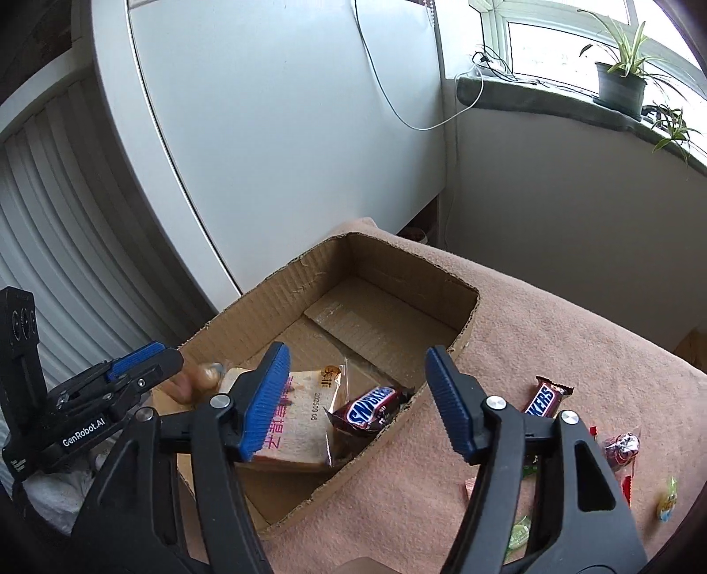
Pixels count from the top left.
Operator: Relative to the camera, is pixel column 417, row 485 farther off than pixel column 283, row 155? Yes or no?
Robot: No.
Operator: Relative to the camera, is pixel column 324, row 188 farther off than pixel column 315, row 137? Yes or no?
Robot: Yes.
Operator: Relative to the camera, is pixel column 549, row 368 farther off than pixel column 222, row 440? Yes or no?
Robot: Yes.
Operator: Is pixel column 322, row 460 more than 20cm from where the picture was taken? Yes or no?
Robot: No.
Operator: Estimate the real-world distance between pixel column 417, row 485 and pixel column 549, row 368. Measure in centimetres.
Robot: 15.7cm.
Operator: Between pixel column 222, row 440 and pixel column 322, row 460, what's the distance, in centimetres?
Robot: 11.8cm.
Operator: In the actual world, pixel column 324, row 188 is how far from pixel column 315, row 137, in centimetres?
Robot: 8.1cm.
